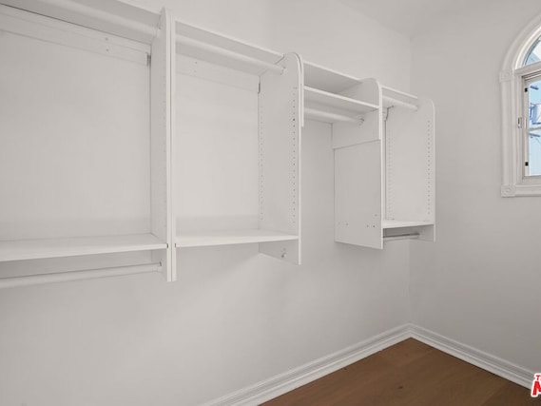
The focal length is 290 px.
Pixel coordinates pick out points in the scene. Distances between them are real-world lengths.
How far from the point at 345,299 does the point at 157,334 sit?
1.38 metres

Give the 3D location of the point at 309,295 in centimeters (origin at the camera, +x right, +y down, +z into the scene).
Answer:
(28, 65, 201)

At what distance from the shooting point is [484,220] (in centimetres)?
217

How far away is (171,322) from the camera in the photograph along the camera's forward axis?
4.92ft

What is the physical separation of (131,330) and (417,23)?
10.2 feet

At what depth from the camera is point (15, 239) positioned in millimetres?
1149

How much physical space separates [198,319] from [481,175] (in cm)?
228

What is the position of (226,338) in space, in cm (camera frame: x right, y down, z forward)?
(-25, 79, 166)

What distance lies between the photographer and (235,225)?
5.45 ft

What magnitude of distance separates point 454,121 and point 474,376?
1938 mm

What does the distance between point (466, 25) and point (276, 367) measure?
2.96 m

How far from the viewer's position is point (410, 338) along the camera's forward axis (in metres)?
2.58

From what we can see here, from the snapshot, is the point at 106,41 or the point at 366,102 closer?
the point at 106,41

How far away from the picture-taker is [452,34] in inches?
93.0

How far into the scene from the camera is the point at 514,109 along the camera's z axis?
2.02 m

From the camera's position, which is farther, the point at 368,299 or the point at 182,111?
the point at 368,299

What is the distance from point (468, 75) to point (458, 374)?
2.27 meters

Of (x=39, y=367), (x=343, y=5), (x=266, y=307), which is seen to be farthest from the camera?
(x=343, y=5)

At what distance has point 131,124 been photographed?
1379 mm

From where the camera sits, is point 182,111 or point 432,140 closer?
point 182,111

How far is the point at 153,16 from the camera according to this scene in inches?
46.5

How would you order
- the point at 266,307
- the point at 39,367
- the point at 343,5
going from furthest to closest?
1. the point at 343,5
2. the point at 266,307
3. the point at 39,367

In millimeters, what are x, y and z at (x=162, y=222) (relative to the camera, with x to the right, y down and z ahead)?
(-439, 82, 1160)
